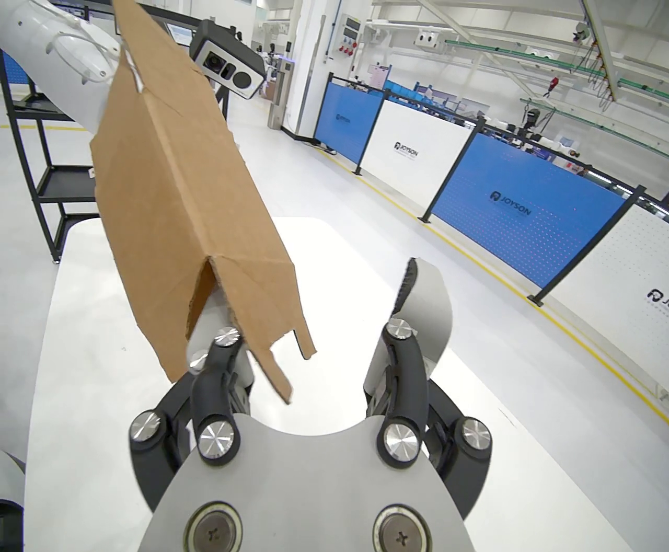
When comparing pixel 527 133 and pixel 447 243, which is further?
pixel 527 133

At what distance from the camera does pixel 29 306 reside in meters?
1.044

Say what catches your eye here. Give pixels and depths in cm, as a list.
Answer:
- black shelf rack [32,156]: 193.1 cm

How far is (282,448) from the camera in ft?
0.196

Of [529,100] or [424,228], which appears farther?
[529,100]

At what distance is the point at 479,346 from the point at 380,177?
289.1cm

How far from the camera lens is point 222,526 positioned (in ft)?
0.161

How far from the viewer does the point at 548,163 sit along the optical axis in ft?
6.640

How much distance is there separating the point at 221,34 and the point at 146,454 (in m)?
0.302

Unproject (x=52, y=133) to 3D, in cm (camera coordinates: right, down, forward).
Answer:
(-269.6, -153.2, 248.1)

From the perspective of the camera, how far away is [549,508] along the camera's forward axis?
0.948 feet

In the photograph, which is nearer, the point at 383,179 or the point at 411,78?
the point at 383,179

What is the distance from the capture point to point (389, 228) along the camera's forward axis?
2.579 m

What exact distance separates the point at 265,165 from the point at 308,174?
1.769 ft

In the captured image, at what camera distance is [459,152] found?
2.684 meters

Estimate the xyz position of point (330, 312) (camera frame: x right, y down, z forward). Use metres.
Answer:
(0.030, 0.067, 0.462)

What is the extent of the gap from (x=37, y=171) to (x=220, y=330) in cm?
271.7

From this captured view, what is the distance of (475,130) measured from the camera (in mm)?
2511
